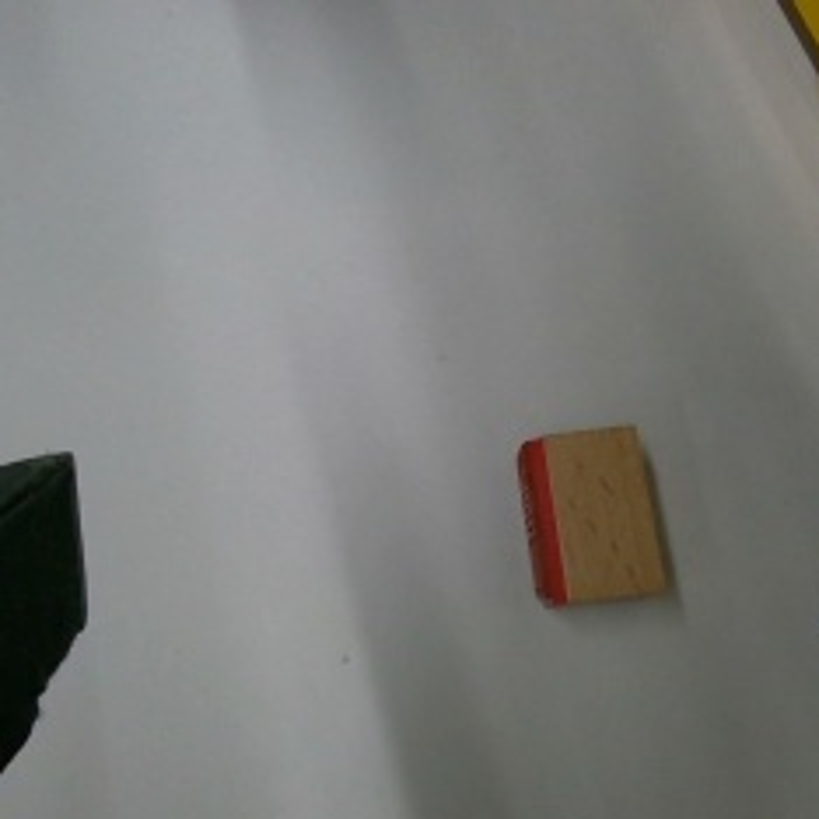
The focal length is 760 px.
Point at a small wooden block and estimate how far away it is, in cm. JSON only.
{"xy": [582, 467], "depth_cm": 16.1}
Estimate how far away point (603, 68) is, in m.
0.207
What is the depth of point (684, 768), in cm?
15.8
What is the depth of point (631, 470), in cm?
16.0
